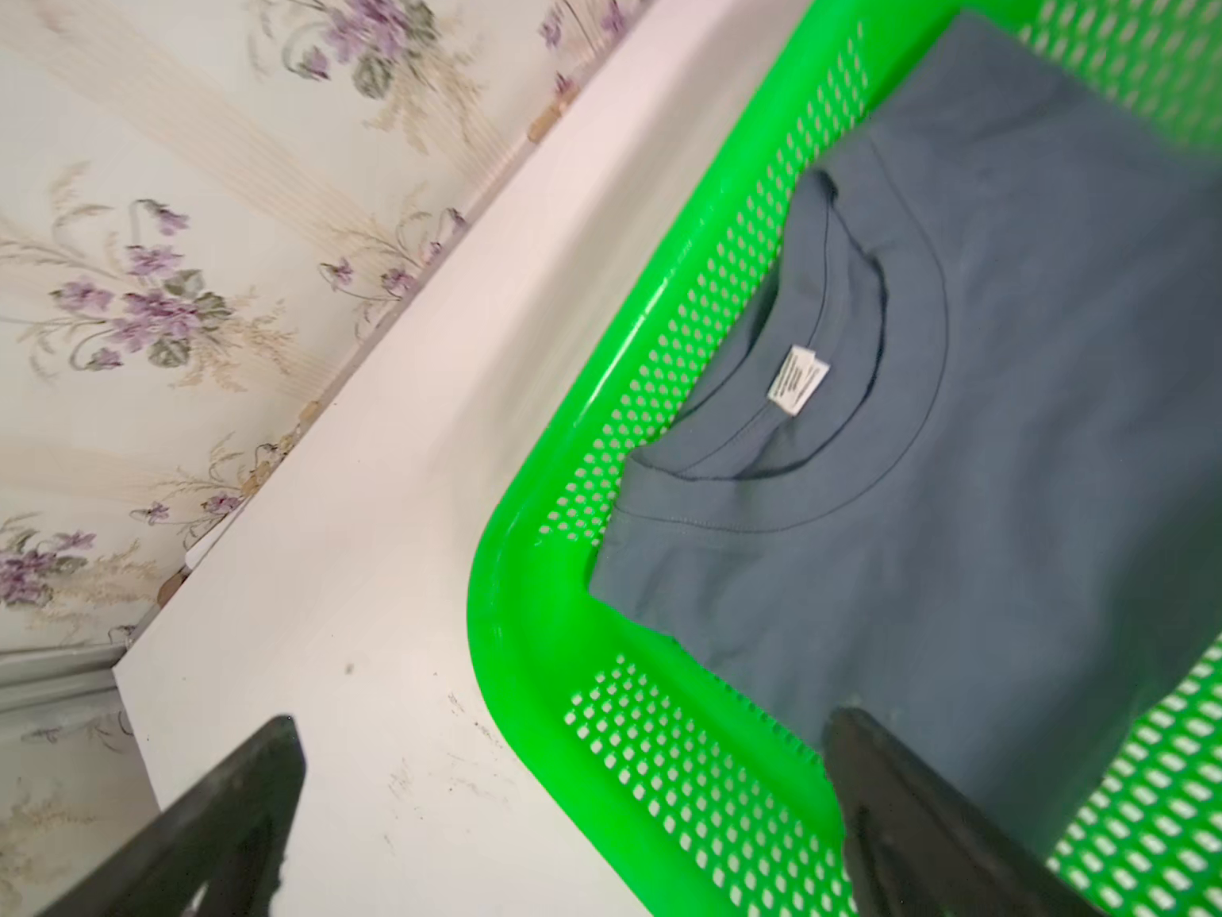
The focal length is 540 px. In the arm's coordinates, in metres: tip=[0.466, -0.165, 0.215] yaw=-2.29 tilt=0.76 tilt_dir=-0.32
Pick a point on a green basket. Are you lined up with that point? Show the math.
Green basket: at (698, 795)
Spot straight below the gripper: (700, 626)
Gap right in the image ≈ 0.000 m
Gap up in the image ≈ -0.058 m
Image right, in the arm's axes = (cos(yaw), sin(yaw)) = (cos(-2.29), sin(-2.29)) = (-0.659, -0.752)
Image up, in the arm's axes = (-sin(yaw), cos(yaw)) = (0.752, -0.659)
Move = gap right · image right + gap up · image up = 0.000 · (-0.659, -0.752) + (-0.058) · (0.752, -0.659) = (-0.044, 0.038) m
Goal = tip + move = (0.466, -0.165) + (-0.044, 0.038) = (0.422, -0.127) m
Length of the move = √((-0.044)² + 0.038²) = 0.058 m
Lined up (within 0.02 m)? 0.058 ≥ 0.02, so no
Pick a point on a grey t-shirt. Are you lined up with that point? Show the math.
Grey t-shirt: at (973, 551)
Spot straight below the gripper: (700, 626)
Gap right in the image ≈ 0.117 m
Gap up in the image ≈ 0.032 m
Image right, in the arm's axes = (cos(yaw), sin(yaw)) = (cos(-2.29), sin(-2.29)) = (-0.659, -0.752)
Image up, in the arm's axes = (-sin(yaw), cos(yaw)) = (0.752, -0.659)
Move = gap right · image right + gap up · image up = 0.117 · (-0.659, -0.752) + 0.032 · (0.752, -0.659) = (-0.053, -0.109) m
Goal = tip + move = (0.466, -0.165) + (-0.053, -0.109) = (0.413, -0.274) m
Length of the move = √((-0.053)² + (-0.109)²) = 0.121 m
Lined up (within 0.02 m)? 0.121 ≥ 0.02, so no
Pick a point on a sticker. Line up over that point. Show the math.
Sticker: at (798, 379)
Spot straight below the gripper: (700, 626)
Gap right in the image ≈ 0.054 m
Gap up in the image ≈ 0.106 m
Image right, in the arm's axes = (cos(yaw), sin(yaw)) = (cos(-2.29), sin(-2.29)) = (-0.659, -0.752)
Image up, in the arm's axes = (-sin(yaw), cos(yaw)) = (0.752, -0.659)
Move = gap right · image right + gap up · image up = 0.054 · (-0.659, -0.752) + 0.106 · (0.752, -0.659) = (0.044, -0.110) m
Goal = tip + move = (0.466, -0.165) + (0.044, -0.110) = (0.510, -0.275) m
Length of the move = √(0.044² + (-0.110)²) = 0.118 m
Lined up to begin with (within 0.02 m)? 0.118 ≥ 0.02, so no
